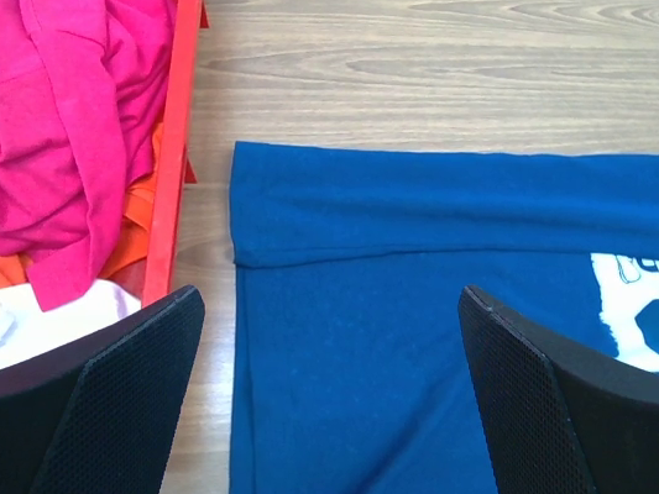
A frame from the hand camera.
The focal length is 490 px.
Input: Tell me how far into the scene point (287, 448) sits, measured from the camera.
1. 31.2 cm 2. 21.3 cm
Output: 1
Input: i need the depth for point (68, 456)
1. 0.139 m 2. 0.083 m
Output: 2
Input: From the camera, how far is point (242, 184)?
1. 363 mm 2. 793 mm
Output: 1
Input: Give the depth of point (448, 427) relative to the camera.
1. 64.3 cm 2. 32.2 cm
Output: 2
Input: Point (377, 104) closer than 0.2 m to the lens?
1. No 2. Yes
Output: 1
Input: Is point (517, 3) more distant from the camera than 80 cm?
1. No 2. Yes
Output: 1
